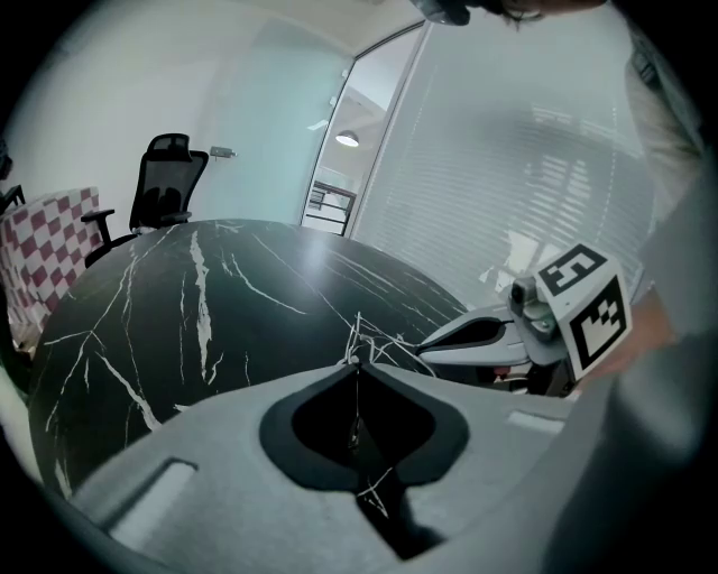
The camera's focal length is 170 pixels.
Pixel 449,158 is at a depth of 499 mm.
In this photo, of pixel 301,299 and pixel 259,253, the one closer to the camera is pixel 301,299.
From the lens, pixel 333,228 is about 2226 mm away.
As for pixel 250,195 and pixel 371,209, the farther away is pixel 250,195.
The image puts pixel 218,244 at a depth of 284 mm.
